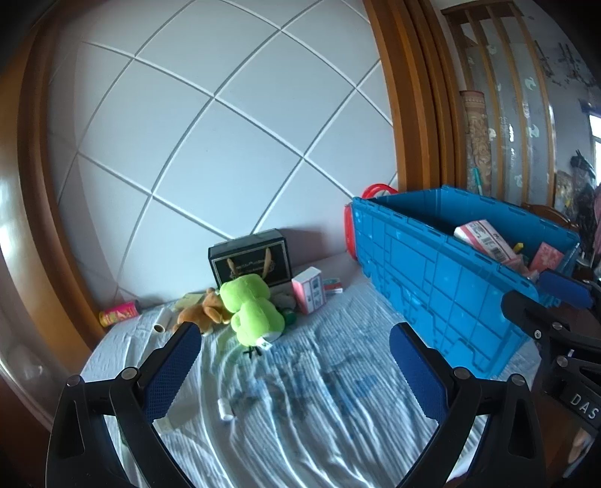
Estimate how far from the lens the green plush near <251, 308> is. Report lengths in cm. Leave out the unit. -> 58.2
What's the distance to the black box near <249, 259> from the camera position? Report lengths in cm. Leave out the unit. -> 78.8
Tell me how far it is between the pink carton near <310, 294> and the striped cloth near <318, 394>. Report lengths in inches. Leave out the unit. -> 11.8
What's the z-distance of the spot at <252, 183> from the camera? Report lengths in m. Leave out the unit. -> 0.827
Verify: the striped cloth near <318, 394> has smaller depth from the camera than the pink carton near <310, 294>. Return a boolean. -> True
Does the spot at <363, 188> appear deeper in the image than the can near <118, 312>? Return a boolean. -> True
